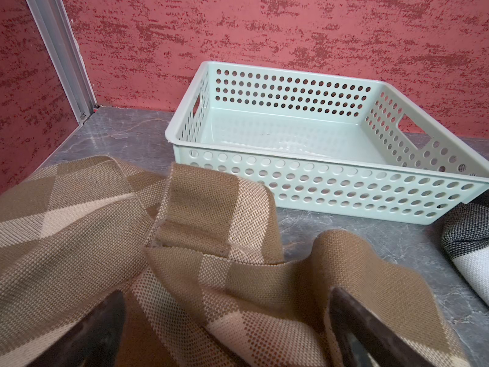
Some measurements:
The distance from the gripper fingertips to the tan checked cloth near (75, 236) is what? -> 19 centimetres
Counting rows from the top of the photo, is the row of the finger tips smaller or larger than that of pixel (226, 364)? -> smaller
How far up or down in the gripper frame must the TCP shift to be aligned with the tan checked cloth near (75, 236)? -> down: 5 centimetres
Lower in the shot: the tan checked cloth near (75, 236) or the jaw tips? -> the jaw tips
